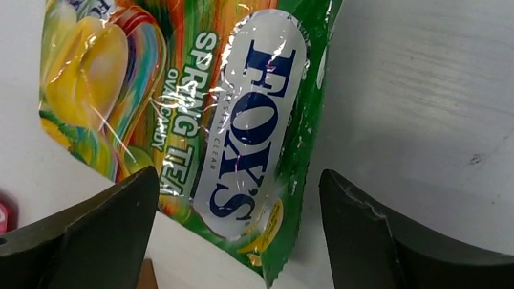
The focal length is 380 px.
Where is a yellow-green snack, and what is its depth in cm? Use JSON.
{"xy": [187, 112], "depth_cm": 15.3}
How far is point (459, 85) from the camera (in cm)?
13.1
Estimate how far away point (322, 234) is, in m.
0.167
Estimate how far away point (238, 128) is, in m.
0.148
